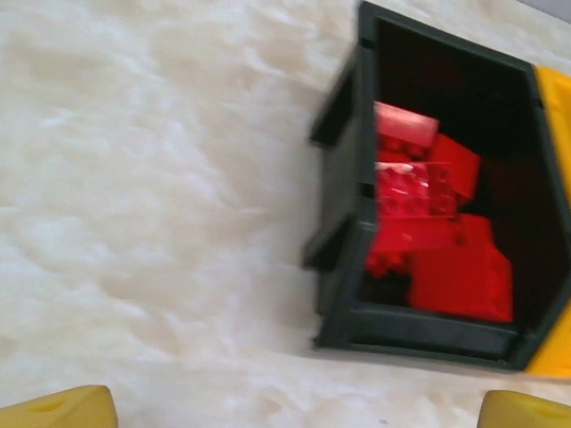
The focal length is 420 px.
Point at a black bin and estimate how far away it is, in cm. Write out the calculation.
Pixel: (405, 64)
Opposite edges: (321, 171), (566, 201)
Apparent size = √((566 - 321)² + (201 - 171)²) = 247 px
Actual size ≈ 13.6 cm
Distance from the camera = focal length · actual size / apparent size = 420 · 13.6 / 247 = 23.1 cm
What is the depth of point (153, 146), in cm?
24.0
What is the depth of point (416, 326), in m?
0.20
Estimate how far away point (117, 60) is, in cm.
25.6
